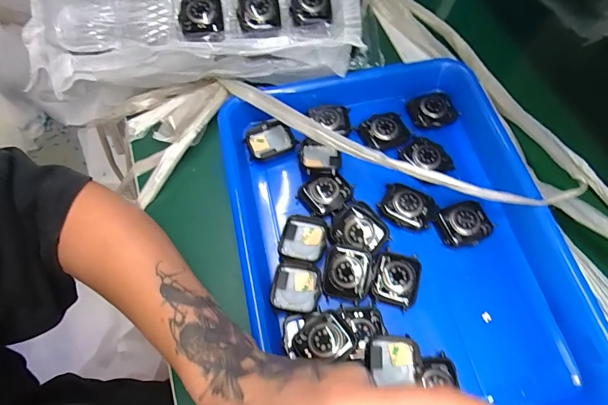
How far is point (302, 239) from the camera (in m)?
0.298
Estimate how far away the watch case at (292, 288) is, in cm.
28.8
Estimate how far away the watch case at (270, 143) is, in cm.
34.3
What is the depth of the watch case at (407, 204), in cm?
31.0
